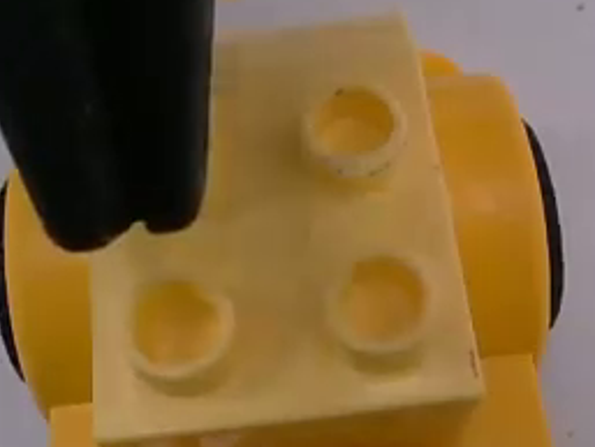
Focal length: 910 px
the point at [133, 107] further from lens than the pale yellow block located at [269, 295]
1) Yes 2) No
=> 2)
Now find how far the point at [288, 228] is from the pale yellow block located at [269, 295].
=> 6 mm
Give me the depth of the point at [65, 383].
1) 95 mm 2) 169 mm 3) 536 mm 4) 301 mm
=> 1)
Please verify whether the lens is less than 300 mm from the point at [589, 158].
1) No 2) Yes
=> 2)
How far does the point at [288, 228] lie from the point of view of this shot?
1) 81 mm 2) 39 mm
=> 1)
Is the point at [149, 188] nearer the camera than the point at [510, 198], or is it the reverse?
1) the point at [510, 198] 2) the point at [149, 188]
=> 2)
